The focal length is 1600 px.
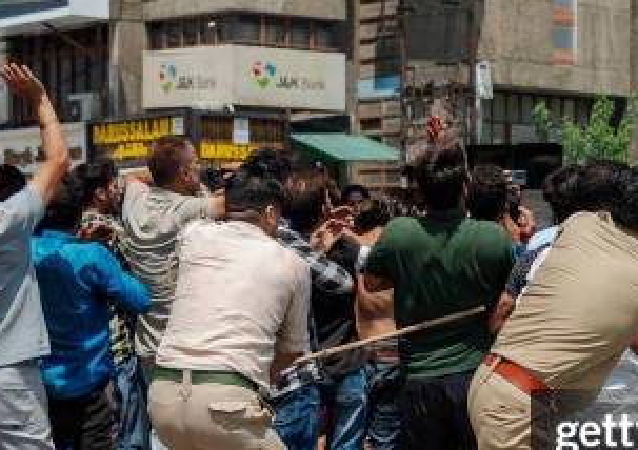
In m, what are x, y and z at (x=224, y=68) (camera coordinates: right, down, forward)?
(-2.09, -3.46, 35.86)

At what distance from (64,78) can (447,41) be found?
9.95m

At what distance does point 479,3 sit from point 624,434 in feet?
100

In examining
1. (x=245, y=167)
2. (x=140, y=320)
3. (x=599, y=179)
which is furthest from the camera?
(x=140, y=320)

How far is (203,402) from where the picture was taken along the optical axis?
5957 mm

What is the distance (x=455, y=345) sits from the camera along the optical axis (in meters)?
6.79

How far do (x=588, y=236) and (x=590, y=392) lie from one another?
526 mm

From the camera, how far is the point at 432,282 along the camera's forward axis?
679 cm

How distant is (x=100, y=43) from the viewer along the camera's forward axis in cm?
3920

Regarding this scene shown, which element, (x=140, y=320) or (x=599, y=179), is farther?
(x=140, y=320)

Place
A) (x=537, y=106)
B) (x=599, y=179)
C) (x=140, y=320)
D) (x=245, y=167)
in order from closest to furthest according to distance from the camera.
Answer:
(x=599, y=179)
(x=245, y=167)
(x=140, y=320)
(x=537, y=106)

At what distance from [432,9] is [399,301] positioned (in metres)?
30.2

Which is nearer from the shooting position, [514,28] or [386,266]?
[386,266]

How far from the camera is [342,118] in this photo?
37.1 m

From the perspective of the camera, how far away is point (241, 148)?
105 ft

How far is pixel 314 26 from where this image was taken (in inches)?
1481

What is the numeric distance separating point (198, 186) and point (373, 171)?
1156 inches

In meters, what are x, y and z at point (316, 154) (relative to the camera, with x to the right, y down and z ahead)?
(-0.04, -1.55, 35.37)

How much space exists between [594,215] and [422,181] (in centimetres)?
149

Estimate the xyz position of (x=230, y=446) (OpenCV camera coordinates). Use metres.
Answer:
(-0.33, 0.83, 5.99)

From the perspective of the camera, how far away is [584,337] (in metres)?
5.19

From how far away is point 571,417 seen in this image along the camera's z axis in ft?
17.5
